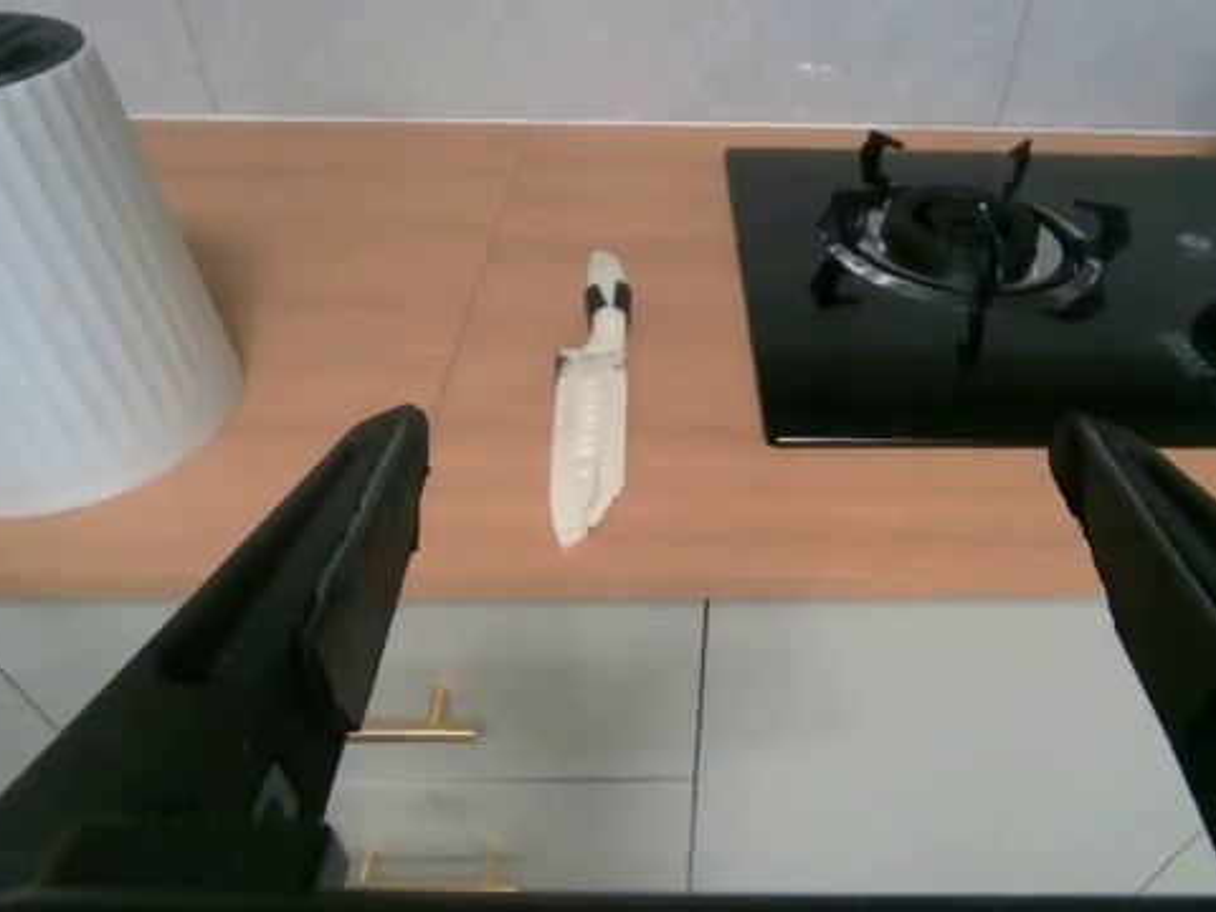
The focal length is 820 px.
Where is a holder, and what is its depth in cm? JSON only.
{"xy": [31, 254], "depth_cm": 34.5}
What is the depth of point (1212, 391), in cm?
49.7
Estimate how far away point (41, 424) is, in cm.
38.0
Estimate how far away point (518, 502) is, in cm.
41.7
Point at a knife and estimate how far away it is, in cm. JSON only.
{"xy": [589, 406], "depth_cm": 45.0}
